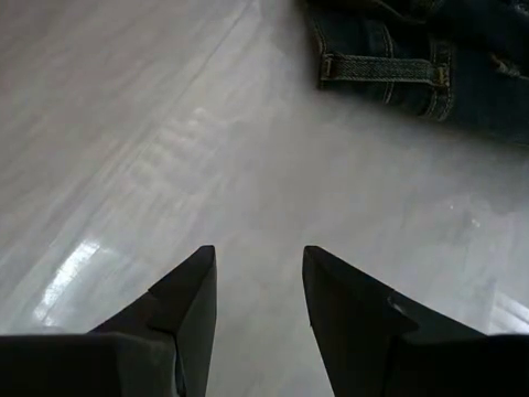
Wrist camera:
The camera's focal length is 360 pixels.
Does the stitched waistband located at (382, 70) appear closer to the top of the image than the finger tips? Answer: yes
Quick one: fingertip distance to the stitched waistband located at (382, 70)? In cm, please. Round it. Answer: 14
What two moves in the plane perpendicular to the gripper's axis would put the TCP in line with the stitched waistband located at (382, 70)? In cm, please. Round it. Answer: 7 to the right, then 6 up
